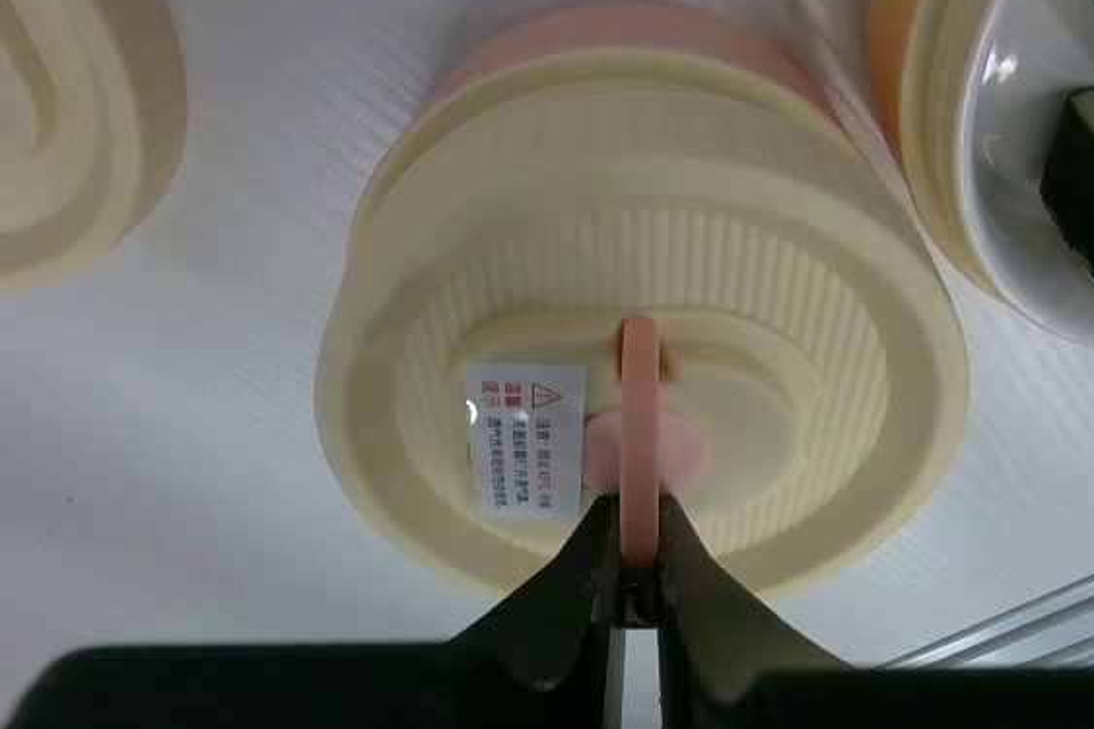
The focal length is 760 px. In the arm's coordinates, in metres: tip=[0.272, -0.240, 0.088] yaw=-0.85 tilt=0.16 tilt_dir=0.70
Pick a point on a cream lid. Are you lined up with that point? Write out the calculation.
Cream lid: pixel (778, 335)
Spot straight below the gripper: (637, 303)
Gap right in the picture ~ 0.024 m
Gap up in the picture ~ 0.039 m, after correcting for the viewing angle (in raw pixels, the point is below the landing spot)
Picture right, in the arm's axes = (cos(yaw), sin(yaw)) = (cos(-0.85), sin(-0.85)) = (0.660, -0.751)
Picture up, in the arm's axes = (-sin(yaw), cos(yaw)) = (0.751, 0.660)
Move = gap right * picture right + gap up * picture up = 0.024 * (0.660, -0.751) + 0.039 * (0.751, 0.660) = (0.045, 0.008) m
New position = tip + move = (0.272, -0.240) + (0.045, 0.008) = (0.317, -0.232) m
Distance to move = sqrt(0.045**2 + 0.008**2) = 0.046 m
Lined up (within 0.02 m)? 0.046 >= 0.02, so no
